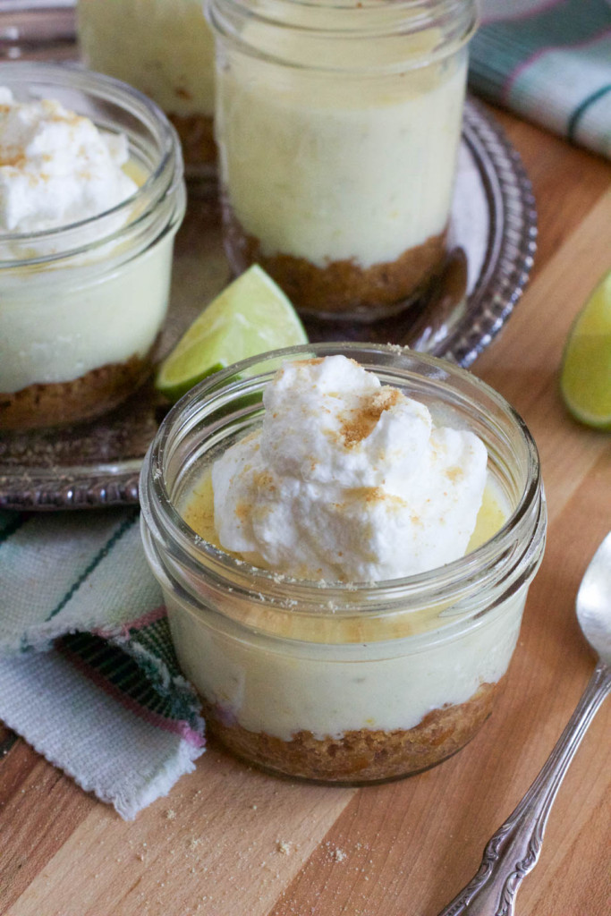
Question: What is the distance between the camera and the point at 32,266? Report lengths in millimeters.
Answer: 364 millimeters.

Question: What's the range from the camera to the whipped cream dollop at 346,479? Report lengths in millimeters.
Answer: 289 millimeters.

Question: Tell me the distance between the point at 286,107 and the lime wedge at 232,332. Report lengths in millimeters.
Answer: 57 millimeters.

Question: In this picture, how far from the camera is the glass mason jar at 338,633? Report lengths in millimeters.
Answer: 288 millimeters.

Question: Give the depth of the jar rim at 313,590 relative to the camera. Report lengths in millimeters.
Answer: 281 millimeters.

